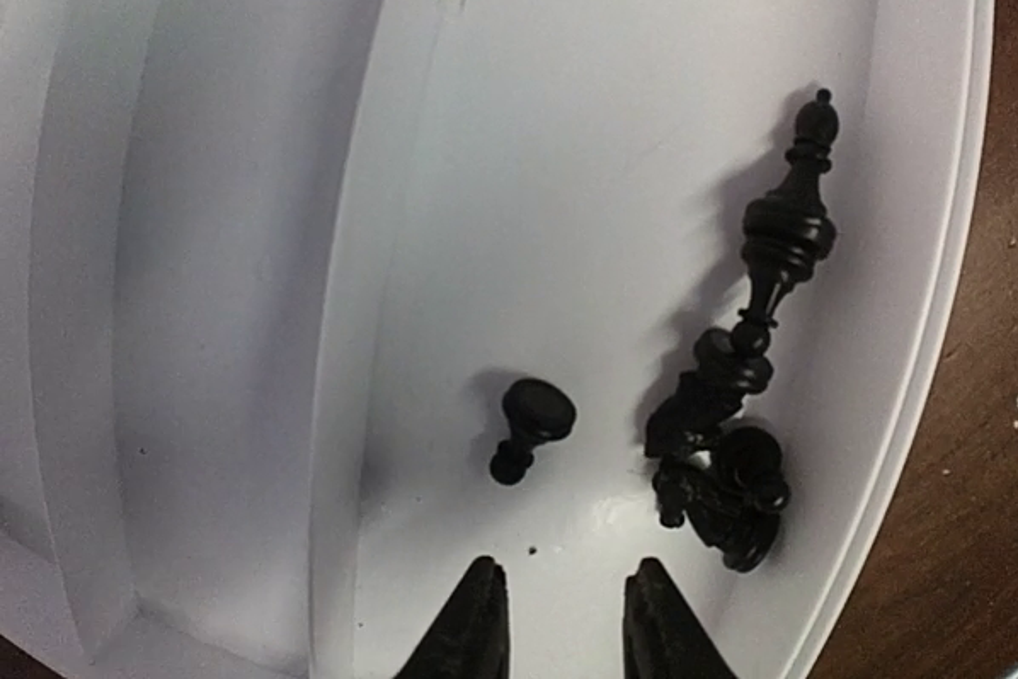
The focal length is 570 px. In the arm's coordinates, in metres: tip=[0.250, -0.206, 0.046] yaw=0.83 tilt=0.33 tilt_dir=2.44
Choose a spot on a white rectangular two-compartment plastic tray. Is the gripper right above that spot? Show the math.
White rectangular two-compartment plastic tray: at (371, 143)
Going straight down, the gripper lands at: (567, 497)
Offset right in the image: about -0.043 m
Offset up in the image: about 0.081 m
Image right, in the arm's axes = (cos(yaw), sin(yaw)) = (cos(0.83), sin(0.83)) = (0.675, 0.738)
Image up, in the arm's axes = (-sin(yaw), cos(yaw)) = (-0.738, 0.675)
Move = offset right * image right + offset up * image up = -0.043 * (0.675, 0.738) + 0.081 * (-0.738, 0.675) = (-0.089, 0.023) m
Goal = tip + move = (0.250, -0.206) + (-0.089, 0.023) = (0.161, -0.183) m
Length of the move = sqrt((-0.089)^2 + 0.023^2) = 0.092 m
Lined up (within 0.02 m)? 0.092 >= 0.02, so no
